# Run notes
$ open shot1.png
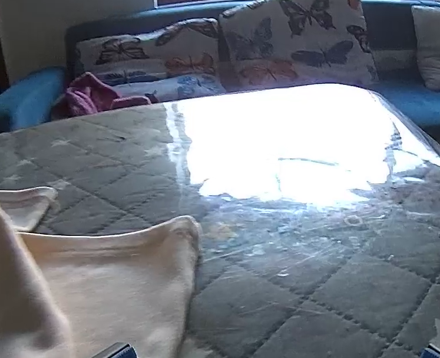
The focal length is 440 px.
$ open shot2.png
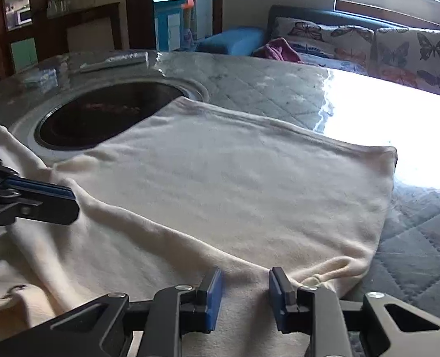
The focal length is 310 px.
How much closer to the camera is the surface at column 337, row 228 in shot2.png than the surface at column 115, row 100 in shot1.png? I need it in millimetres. 1334 mm
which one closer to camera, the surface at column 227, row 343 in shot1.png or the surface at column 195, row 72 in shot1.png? The surface at column 227, row 343 in shot1.png
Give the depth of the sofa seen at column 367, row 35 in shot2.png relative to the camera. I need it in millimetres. 1530 mm
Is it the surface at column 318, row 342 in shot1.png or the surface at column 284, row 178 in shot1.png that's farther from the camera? The surface at column 284, row 178 in shot1.png
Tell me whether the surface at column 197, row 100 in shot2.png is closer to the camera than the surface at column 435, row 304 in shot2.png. Nope
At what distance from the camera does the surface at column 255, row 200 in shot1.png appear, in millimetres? 325 mm
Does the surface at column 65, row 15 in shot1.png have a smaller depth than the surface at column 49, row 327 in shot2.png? Nope
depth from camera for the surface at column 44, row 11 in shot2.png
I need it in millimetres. 2481 mm
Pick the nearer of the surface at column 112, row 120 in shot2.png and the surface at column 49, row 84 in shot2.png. The surface at column 112, row 120 in shot2.png
